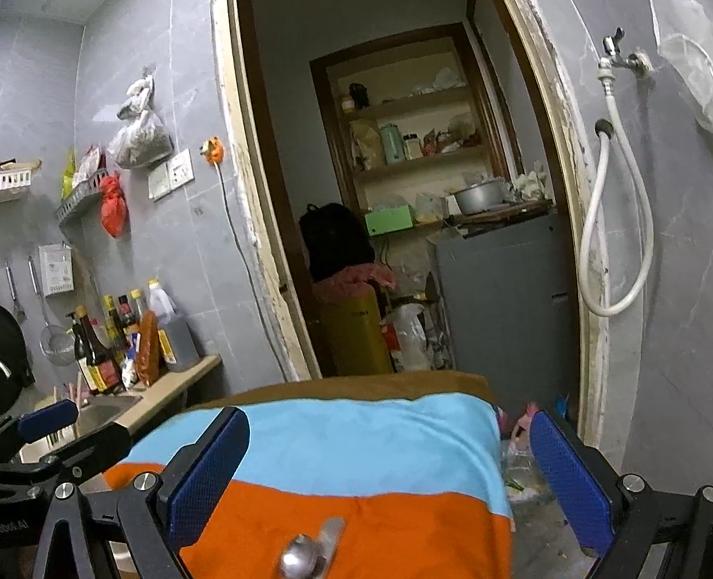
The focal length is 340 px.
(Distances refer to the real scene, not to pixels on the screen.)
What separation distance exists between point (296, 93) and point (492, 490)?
2.21 meters

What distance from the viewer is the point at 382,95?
1.83 meters

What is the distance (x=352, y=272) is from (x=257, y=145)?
107.1cm

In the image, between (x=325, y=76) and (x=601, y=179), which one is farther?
(x=325, y=76)

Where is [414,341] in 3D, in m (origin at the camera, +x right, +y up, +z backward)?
(0.289, -0.262, -1.643)

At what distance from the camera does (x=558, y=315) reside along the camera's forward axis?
38.44 inches

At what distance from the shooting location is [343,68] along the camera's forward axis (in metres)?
1.79

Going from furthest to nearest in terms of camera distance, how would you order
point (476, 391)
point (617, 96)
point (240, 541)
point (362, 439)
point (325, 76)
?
1. point (325, 76)
2. point (617, 96)
3. point (476, 391)
4. point (362, 439)
5. point (240, 541)

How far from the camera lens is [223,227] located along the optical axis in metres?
0.76

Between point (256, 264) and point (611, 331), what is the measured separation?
838 mm

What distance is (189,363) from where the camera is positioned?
797 mm

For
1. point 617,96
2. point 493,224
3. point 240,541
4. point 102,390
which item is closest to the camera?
point 240,541

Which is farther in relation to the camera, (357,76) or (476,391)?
(357,76)

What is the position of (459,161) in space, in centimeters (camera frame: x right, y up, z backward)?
(60.0, 78.1, -183.5)

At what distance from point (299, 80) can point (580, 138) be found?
72.62 inches

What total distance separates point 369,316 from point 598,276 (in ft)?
3.95

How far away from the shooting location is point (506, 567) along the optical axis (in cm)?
18.3

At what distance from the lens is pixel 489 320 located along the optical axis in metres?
1.02

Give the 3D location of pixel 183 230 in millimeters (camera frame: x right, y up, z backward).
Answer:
(-460, 163, -793)

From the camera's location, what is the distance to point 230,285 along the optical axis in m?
0.80

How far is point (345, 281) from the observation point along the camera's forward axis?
5.671 feet

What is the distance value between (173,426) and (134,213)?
68.7 centimetres

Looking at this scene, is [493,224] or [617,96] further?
[493,224]
